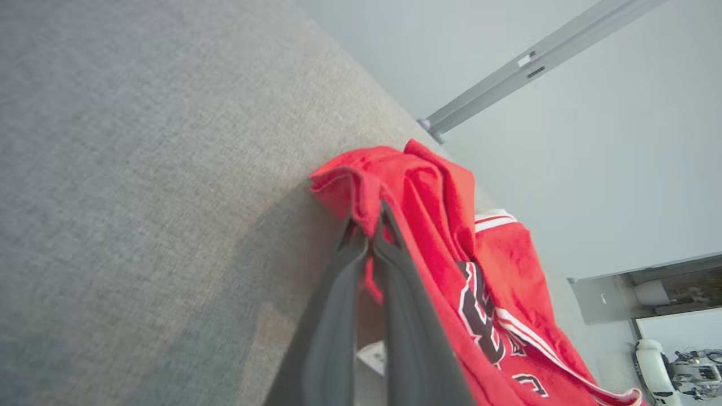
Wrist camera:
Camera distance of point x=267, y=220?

The camera sees point x=267, y=220 at a depth of 155 mm.

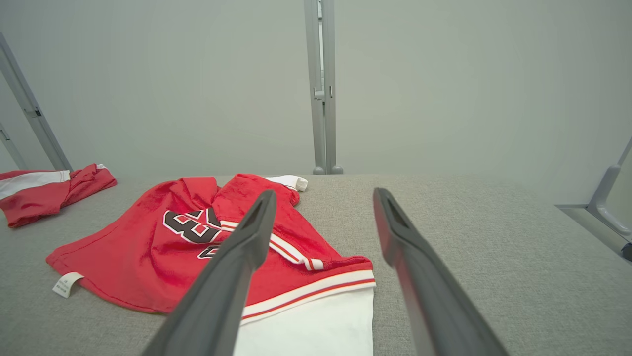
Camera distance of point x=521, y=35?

The camera sees point x=521, y=35 at a depth of 640 mm.

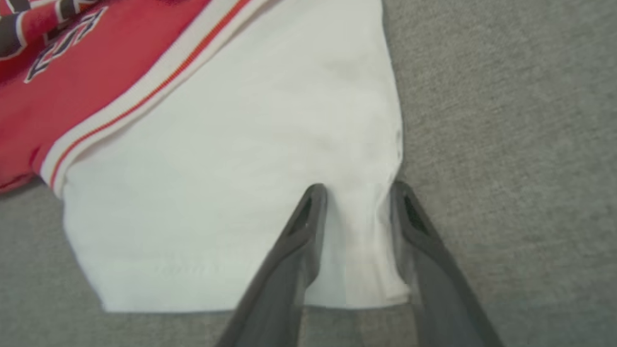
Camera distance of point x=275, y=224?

The camera sees point x=275, y=224 at a depth of 97 mm.

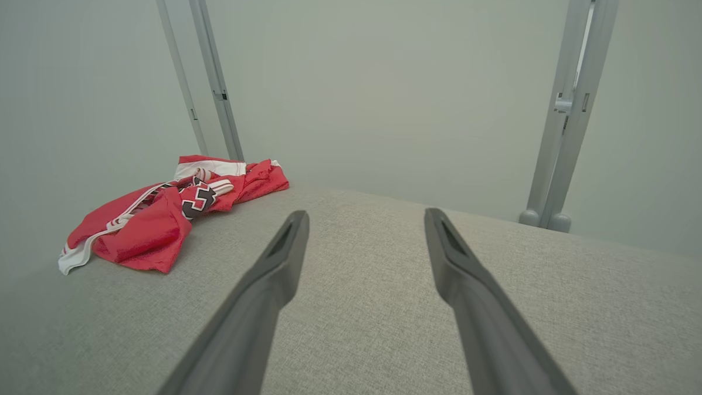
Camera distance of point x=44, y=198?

The camera sees point x=44, y=198 at a depth of 624 mm.

